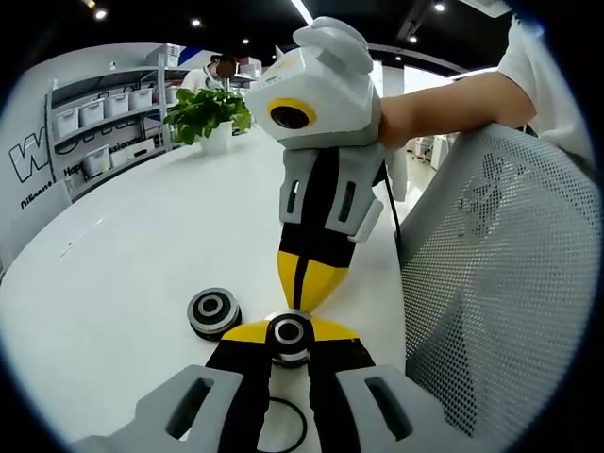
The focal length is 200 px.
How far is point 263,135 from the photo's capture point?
1101mm

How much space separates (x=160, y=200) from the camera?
1.170ft

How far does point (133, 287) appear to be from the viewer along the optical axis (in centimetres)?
16.1

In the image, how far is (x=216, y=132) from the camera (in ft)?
2.163

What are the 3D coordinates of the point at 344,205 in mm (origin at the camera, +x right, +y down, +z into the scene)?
(29, -16, 125)

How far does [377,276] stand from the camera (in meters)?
0.183

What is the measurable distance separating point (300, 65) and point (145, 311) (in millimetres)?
228

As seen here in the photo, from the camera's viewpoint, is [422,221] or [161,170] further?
[161,170]

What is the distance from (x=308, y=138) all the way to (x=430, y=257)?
173 millimetres

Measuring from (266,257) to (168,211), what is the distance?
0.770 feet

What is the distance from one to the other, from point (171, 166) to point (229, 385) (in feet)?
2.653

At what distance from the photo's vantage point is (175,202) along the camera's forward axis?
0.340 metres

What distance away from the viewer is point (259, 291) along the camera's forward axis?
0.562ft

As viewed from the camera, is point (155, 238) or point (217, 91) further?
point (217, 91)

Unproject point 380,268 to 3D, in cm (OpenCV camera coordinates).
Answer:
(8.5, 4.0, 19.2)

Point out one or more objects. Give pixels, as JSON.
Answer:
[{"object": "loose rubber ring", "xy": [294, 430]}]

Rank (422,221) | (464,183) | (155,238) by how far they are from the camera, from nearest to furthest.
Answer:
(464,183) → (422,221) → (155,238)

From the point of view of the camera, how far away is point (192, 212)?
0.983 ft
